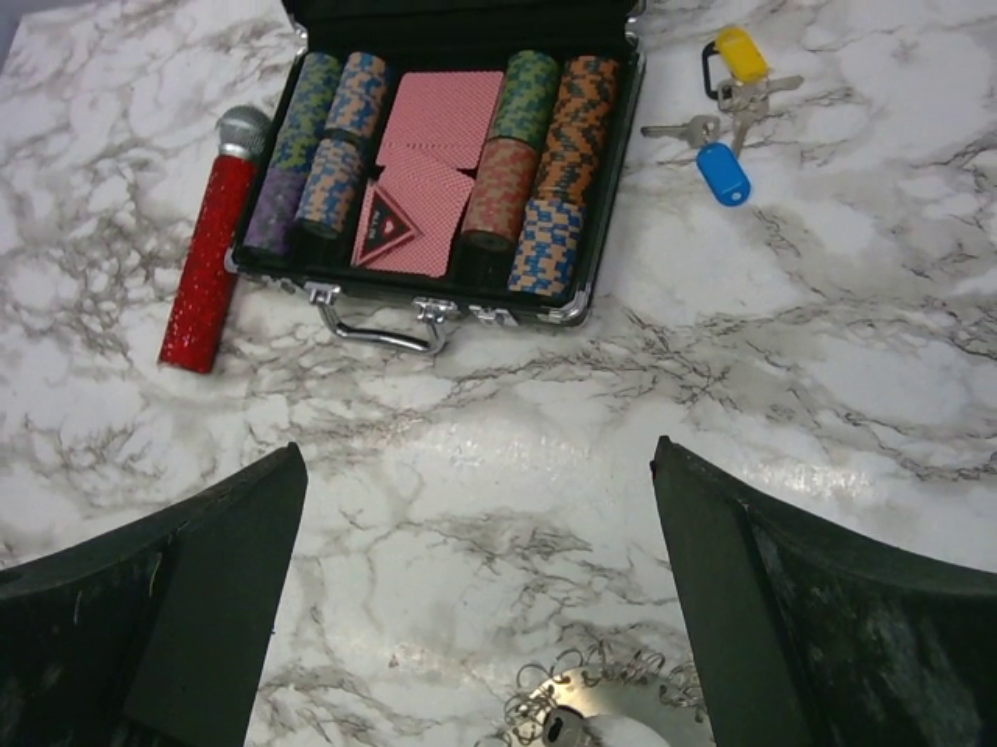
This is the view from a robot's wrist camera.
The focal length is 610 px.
If the image were cropped to keep only x >= width / 2, would the small silver key located at (701, 131) be cut out?
[a] yes
[b] no
Answer: b
Going by the picture, should the blue tag located at (718, 164) be shifted right or left to make it more off-centre?
[a] left
[b] right
Answer: b
